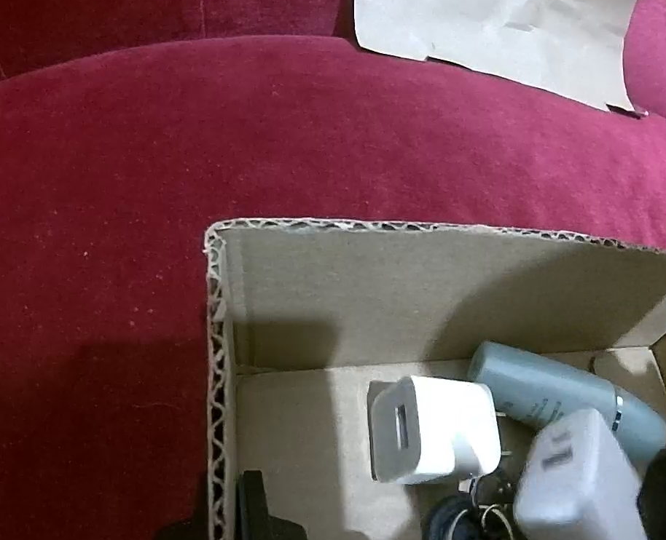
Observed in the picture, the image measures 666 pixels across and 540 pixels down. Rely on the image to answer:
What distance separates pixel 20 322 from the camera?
0.138m

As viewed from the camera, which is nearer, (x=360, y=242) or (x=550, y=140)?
(x=360, y=242)

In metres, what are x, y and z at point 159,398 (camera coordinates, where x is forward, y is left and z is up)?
(0.129, 0.054, -0.040)

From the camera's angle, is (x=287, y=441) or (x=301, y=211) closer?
(x=287, y=441)

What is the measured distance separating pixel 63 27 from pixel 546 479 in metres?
0.425

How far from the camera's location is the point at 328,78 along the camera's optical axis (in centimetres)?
27.6

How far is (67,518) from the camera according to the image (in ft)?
0.322

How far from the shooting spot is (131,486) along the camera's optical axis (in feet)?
0.357

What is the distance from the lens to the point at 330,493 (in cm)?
11.9

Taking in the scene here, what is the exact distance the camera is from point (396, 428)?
11.6 cm

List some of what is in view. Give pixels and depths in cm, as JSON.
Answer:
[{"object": "cardboard box", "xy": [452, 275], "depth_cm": 11.4}, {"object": "pale blue tube", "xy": [562, 395], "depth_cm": 12.8}, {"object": "small white charger", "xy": [431, 439], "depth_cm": 10.6}]

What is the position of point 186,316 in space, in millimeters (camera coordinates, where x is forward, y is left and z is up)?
(150, 51, -16)

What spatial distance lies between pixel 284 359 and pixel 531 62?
35.1 cm

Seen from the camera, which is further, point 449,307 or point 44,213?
point 44,213

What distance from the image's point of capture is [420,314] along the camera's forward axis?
0.126 meters

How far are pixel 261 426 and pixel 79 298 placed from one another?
85 mm

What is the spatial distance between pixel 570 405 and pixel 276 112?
0.202 meters

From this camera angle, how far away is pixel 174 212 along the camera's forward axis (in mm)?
182
